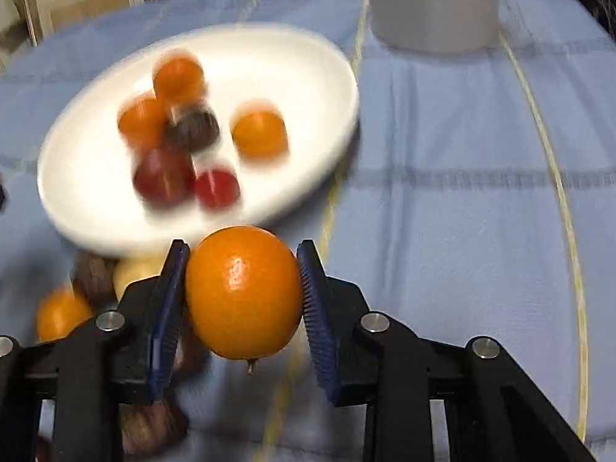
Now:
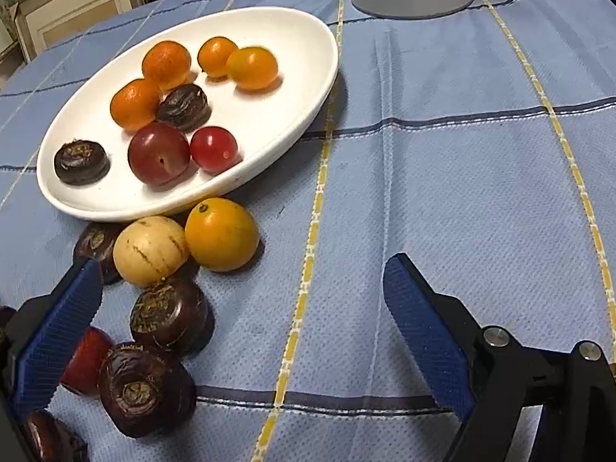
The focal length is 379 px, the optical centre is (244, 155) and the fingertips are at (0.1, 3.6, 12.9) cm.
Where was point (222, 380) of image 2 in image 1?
[216, 416]
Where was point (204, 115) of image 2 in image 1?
[214, 146]
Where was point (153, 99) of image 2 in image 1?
[162, 116]
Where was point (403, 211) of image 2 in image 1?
[404, 267]
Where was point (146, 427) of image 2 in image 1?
[143, 455]
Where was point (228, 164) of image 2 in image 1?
[235, 204]
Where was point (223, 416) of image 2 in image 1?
[215, 449]
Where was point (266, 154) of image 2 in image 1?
[275, 198]
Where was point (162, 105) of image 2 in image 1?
[172, 129]
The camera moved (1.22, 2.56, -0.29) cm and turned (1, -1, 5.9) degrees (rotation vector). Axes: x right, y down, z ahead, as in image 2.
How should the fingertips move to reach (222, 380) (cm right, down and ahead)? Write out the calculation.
In image 1: (216, 416)
Lens distortion: too large to triangulate
Estimated depth ≈ 15.0 cm
Right of the camera ≈ -1.0 cm
Down from the camera ≈ 10.2 cm
Offset = (right, down, depth) - fingertips = (-1.0, 10.2, 15.0) - (0.1, 3.6, 12.9) = (-1.1, 6.6, 2.1) cm
If I closed now, would that point be between the fingertips? no
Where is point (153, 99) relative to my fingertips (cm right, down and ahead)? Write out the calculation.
In image 1: (162, 116)
Lens distortion: small
Corrected for the turn = (162, 116) rotated by (-1, 1, -5.9) degrees = (166, 131)
Parallax in y = 131 - 99 = 32 px
Pixels from centre = 131 - 155 = -24 px
Depth = (focal length · move down - pixels from centre · move ahead) / parallax = (379 · 2.56 - (-24) · (-0.29)) / 32 = (970.24 - 6.96) / 32 = 963.28 / 32 = 30.1 cm
Right of the camera ≈ -7.5 cm
Down from the camera ≈ -4.7 cm
Offset = (right, down, depth) - fingertips = (-7.5, -4.7, 30.1) - (0.1, 3.6, 12.9) = (-7.6, -8.3, 17.2) cm
If I closed now, would that point be between the fingertips? no
